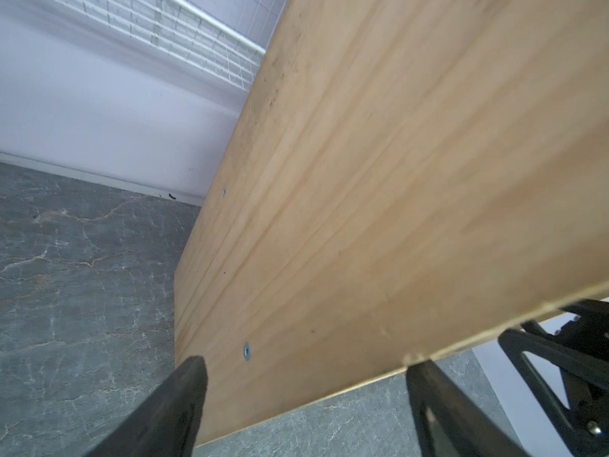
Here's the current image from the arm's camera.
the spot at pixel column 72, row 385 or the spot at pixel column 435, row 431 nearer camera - the spot at pixel column 435, row 431
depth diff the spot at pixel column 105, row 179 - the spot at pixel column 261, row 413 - 25.4 cm
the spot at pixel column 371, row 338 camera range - 8.9 cm
